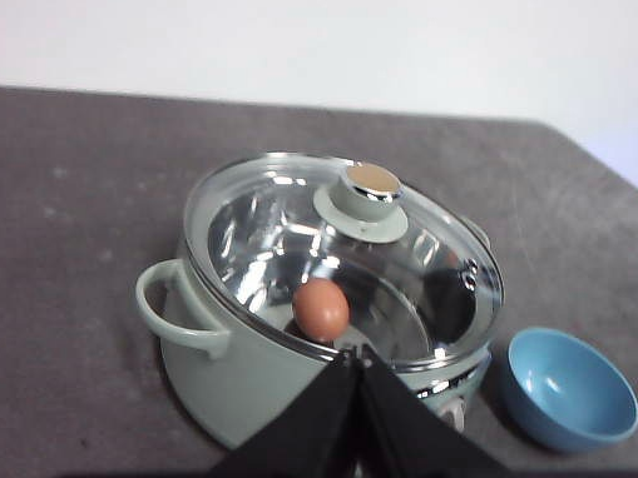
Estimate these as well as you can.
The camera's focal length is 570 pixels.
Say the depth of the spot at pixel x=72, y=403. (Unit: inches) 16.4
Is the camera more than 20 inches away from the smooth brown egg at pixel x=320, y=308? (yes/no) no
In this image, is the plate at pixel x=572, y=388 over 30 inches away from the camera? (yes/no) no
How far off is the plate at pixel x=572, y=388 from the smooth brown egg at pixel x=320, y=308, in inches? 10.4
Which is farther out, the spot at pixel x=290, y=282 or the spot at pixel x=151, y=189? spot at pixel x=151, y=189
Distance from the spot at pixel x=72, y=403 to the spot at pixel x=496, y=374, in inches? 14.4
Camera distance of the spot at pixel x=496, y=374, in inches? 21.1
